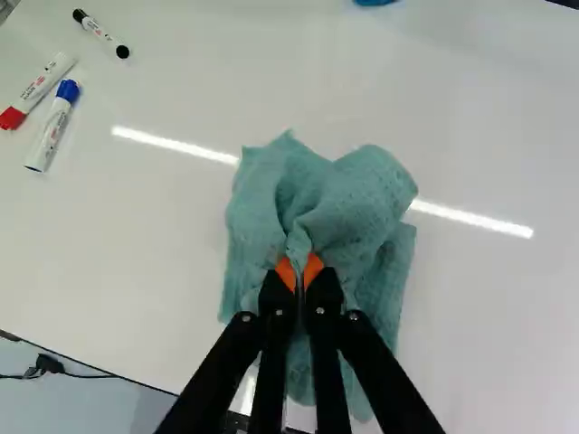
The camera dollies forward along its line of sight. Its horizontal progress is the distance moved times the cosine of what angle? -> 75°
